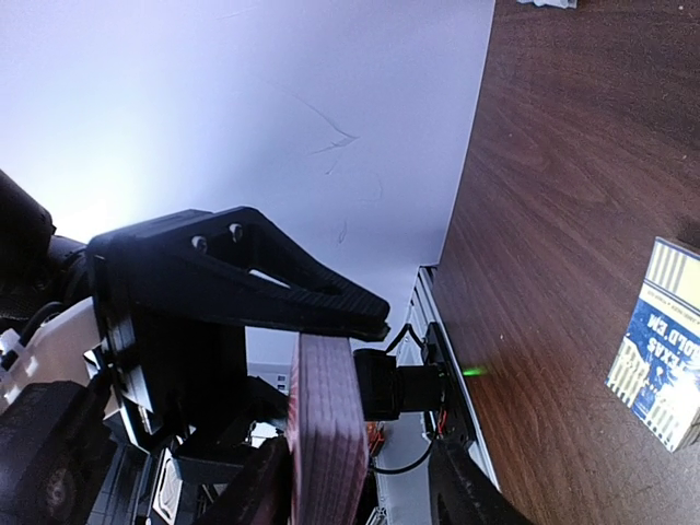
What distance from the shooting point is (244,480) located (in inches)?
2.73

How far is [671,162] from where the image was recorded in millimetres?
151

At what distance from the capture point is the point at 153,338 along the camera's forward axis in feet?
0.376

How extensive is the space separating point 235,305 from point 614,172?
0.779 feet

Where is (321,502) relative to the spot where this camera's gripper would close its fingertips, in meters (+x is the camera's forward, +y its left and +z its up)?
(-0.021, 0.009, 0.000)

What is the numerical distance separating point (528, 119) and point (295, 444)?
1.101 feet

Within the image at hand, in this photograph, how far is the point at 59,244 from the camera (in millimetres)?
153

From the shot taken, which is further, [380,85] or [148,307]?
[380,85]

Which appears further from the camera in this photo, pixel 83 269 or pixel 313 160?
pixel 313 160

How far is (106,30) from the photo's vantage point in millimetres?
365

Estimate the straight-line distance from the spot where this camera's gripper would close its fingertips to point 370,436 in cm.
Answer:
80.0

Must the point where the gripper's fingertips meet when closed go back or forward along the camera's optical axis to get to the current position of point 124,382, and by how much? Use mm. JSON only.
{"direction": "forward", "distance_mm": 26}

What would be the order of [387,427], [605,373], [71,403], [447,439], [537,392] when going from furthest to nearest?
[387,427] > [447,439] > [537,392] > [605,373] > [71,403]

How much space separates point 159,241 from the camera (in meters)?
0.102

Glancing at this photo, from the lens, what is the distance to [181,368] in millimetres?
131

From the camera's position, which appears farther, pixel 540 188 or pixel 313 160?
pixel 313 160

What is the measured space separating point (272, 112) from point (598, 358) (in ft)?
1.516

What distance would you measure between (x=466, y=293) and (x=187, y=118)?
0.441m

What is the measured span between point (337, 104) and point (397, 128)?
0.289 feet

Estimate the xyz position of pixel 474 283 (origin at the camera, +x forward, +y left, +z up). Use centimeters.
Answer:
(41.9, -13.9, -2.8)

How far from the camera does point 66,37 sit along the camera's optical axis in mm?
357

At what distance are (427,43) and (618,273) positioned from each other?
367 millimetres

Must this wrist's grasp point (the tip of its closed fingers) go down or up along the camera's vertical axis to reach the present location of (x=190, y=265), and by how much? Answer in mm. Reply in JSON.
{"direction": "up", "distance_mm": 53}

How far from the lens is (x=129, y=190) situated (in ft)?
1.677

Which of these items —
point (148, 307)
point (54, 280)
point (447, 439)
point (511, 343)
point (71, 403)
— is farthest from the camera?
point (447, 439)

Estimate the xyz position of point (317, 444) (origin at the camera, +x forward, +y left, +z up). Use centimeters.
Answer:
(6.9, 0.8, -3.8)

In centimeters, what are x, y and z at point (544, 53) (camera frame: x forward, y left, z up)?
(26.7, -16.9, 18.5)
